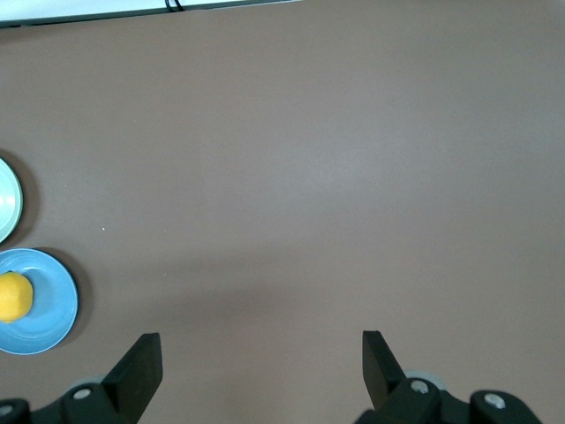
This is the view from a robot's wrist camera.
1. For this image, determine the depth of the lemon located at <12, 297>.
approx. 59.1 centimetres
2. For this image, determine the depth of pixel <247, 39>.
approx. 62.4 centimetres
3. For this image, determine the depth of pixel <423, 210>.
approx. 63.4 centimetres
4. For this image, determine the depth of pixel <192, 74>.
approx. 62.7 centimetres
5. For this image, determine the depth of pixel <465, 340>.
approx. 64.4 centimetres
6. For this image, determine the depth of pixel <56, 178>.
approx. 63.9 centimetres
